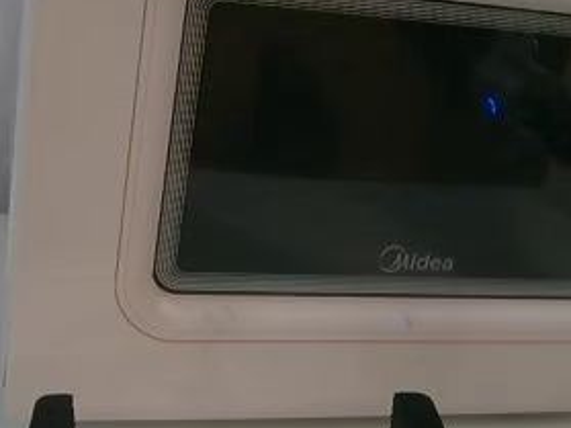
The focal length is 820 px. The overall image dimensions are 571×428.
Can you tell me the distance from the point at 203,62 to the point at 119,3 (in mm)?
38

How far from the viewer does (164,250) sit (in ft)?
1.021

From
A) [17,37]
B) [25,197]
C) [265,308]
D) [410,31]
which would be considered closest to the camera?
[25,197]

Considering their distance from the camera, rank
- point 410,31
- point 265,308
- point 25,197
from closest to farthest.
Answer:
point 25,197 → point 410,31 → point 265,308

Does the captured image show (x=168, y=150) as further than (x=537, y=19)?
No

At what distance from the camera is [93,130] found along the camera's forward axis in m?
0.276

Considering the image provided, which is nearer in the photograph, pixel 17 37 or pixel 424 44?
pixel 424 44

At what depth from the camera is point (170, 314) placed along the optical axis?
1.057 ft

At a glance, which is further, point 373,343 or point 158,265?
point 373,343

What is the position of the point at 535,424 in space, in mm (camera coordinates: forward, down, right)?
(415, 100, 118)

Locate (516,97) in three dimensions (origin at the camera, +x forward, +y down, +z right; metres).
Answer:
(0.337, -0.048, 0.092)

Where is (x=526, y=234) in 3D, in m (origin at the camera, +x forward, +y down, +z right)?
(0.371, 0.008, 0.104)

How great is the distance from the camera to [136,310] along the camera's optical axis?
1.032 ft

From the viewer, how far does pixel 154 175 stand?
0.293 metres

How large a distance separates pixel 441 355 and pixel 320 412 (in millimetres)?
59

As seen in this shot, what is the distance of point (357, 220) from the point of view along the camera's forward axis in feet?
1.112

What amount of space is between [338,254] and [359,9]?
0.338 feet

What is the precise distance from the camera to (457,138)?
33.7cm

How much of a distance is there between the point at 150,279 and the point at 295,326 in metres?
0.069

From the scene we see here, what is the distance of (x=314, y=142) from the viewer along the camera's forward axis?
31.6 cm

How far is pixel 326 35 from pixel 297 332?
4.93 inches

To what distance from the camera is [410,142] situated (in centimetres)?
33.0

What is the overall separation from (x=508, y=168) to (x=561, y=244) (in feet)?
0.167
